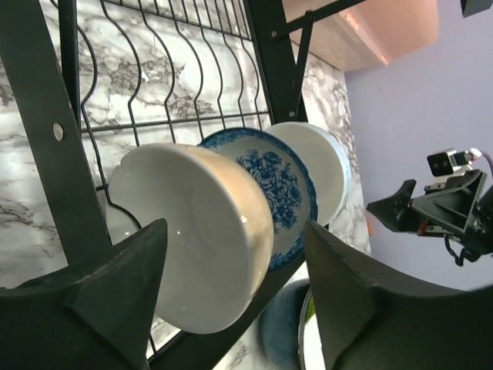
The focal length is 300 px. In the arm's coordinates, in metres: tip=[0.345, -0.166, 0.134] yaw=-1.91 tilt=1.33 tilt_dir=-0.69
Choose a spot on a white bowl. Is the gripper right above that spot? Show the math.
White bowl: at (177, 192)
Going straight down, the gripper lands at: (235, 226)
Gap right in the picture ~ 0.002 m
Gap up in the picture ~ 0.026 m
Picture right, in the arm's axes = (cos(yaw), sin(yaw)) = (cos(-1.91), sin(-1.91)) = (-0.333, -0.943)
Picture up, in the arm's axes = (-sin(yaw), cos(yaw)) = (0.943, -0.333)
Move = gap right * picture right + gap up * picture up = 0.002 * (-0.333, -0.943) + 0.026 * (0.943, -0.333) = (0.024, -0.011) m
Target = tip + move = (0.345, -0.166) + (0.024, -0.011) = (0.369, -0.177) m
Distance to move = sqrt(0.024**2 + (-0.011)**2) = 0.026 m
Lined up (within 0.02 m)? 0.026 >= 0.02, so no
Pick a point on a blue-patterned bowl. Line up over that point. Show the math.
Blue-patterned bowl: at (276, 167)
Going straight down, the gripper lands at: (235, 226)
Gap right in the picture ~ 0.100 m
Gap up in the picture ~ 0.068 m
Picture right, in the arm's axes = (cos(yaw), sin(yaw)) = (cos(-1.91), sin(-1.91)) = (-0.333, -0.943)
Picture up, in the arm's axes = (-sin(yaw), cos(yaw)) = (0.943, -0.333)
Move = gap right * picture right + gap up * picture up = 0.100 * (-0.333, -0.943) + 0.068 * (0.943, -0.333) = (0.031, -0.117) m
Target = tip + move = (0.345, -0.166) + (0.031, -0.117) = (0.376, -0.283) m
Distance to move = sqrt(0.031**2 + (-0.117)**2) = 0.121 m
Lined up already (within 0.02 m)? 0.121 >= 0.02, so no
